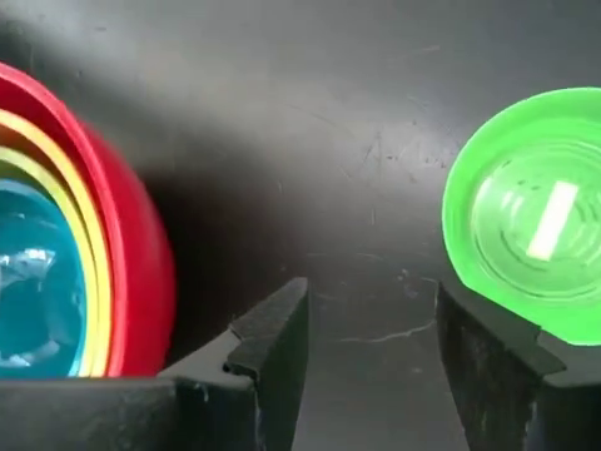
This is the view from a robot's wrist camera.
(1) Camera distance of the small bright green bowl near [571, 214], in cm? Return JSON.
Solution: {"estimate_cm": 20.7}
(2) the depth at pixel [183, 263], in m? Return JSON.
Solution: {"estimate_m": 0.307}
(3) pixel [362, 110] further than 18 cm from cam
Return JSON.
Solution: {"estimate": true}
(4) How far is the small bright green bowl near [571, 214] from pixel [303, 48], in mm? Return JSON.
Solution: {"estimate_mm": 205}
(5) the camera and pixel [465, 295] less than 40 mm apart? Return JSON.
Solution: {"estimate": false}
